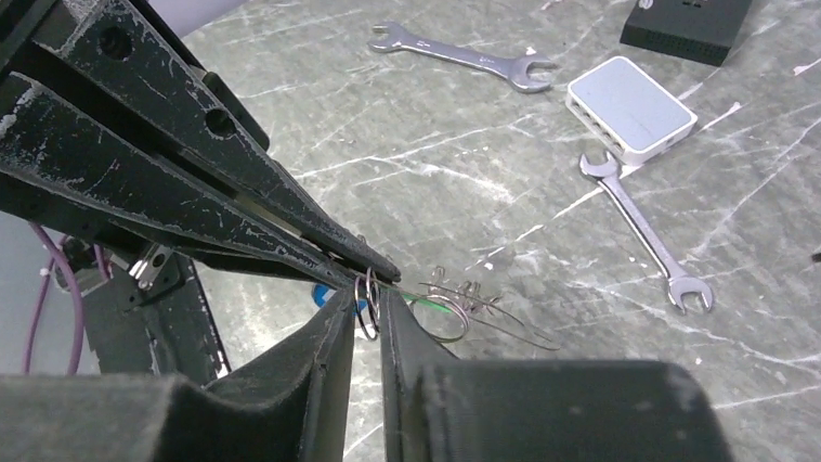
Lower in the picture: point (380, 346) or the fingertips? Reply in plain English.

Point (380, 346) is lower in the picture.

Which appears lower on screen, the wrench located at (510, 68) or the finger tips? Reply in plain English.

In the camera image, the finger tips appear lower than the wrench located at (510, 68).

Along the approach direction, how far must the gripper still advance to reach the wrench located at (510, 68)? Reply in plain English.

Looking down the gripper's axis, the fingertips are behind the wrench located at (510, 68) by 39 centimeters.

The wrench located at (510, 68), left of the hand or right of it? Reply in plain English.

In this image, the wrench located at (510, 68) sits on the gripper's right.

